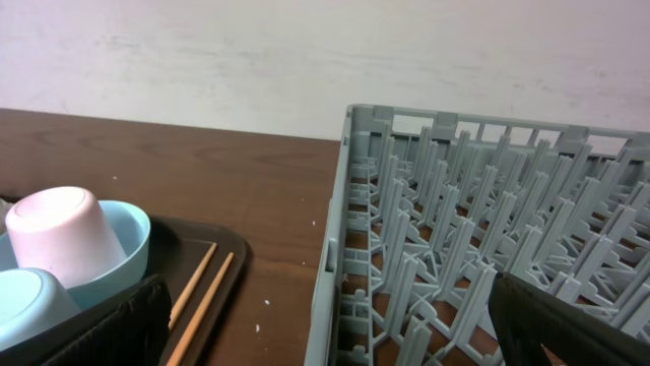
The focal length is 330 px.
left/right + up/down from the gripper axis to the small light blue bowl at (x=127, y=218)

7.5 inches to the left; 3.6 inches down

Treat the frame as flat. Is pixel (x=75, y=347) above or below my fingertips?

below

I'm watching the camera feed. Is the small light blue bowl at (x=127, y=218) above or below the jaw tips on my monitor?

above

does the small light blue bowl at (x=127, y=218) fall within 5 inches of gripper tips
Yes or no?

no

